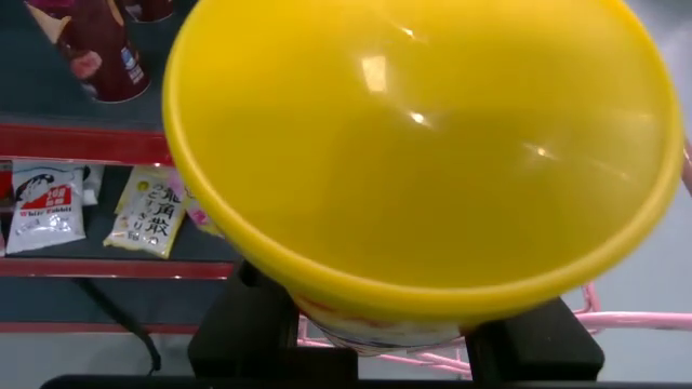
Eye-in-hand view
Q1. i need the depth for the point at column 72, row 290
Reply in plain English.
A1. It's roughly 1.033 meters from the lens.

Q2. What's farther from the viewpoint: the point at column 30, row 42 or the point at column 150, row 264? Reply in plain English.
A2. The point at column 150, row 264 is further.

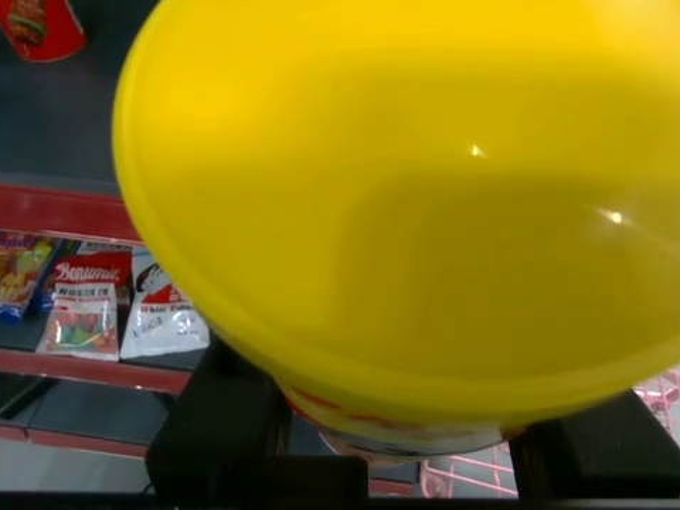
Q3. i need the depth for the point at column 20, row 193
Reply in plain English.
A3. It's roughly 0.357 meters from the lens.

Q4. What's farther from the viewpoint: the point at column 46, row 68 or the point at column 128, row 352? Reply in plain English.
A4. The point at column 128, row 352 is further.

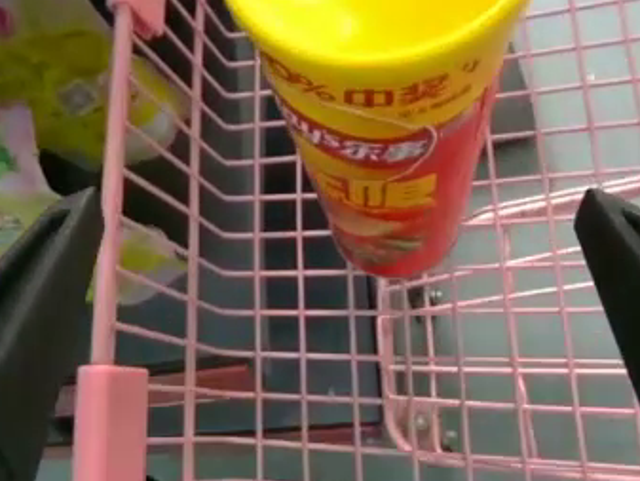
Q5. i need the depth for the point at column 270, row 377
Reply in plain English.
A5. It's roughly 0.470 meters from the lens.

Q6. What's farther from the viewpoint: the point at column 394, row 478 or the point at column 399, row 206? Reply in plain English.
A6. The point at column 394, row 478 is further.

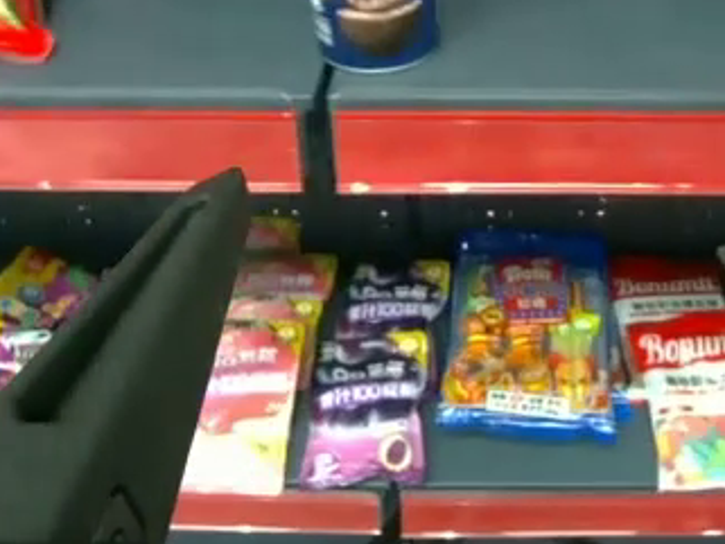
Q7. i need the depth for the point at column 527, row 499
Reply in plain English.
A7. It's roughly 0.636 meters from the lens.

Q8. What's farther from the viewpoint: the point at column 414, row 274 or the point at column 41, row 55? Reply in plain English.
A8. The point at column 414, row 274 is further.

